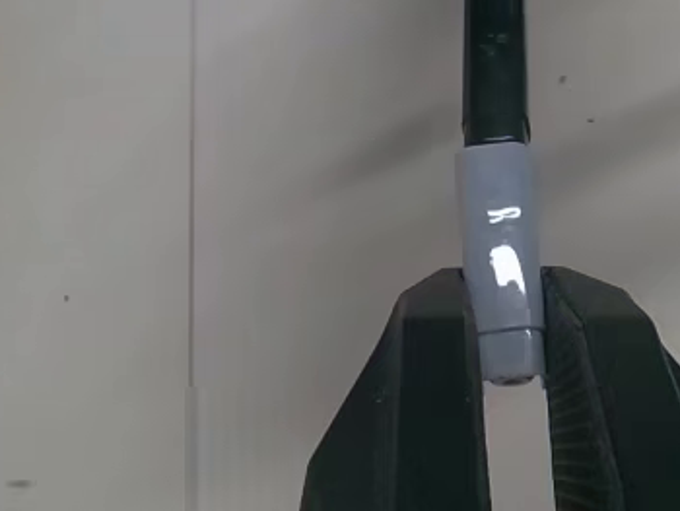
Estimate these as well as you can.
1. is point 325,171 nearer to camera compared to point 30,492
(yes/no)
Yes.
2. i need the depth for point 173,467
Give it in cm. Tell me briefly.
26.9 cm or so.
3. What's the spatial distance between point 597,451 and point 447,362, in cm? Answer in a sentence.
They're about 1.7 cm apart.
4. Which has the larger depth value, point 597,451 or point 430,298? Answer in a sentence.
Point 430,298 is deeper.
5. Please report the distance between the lens and point 234,148. Give it in cm. Tell me briefly.
Maybe 30.8 cm.
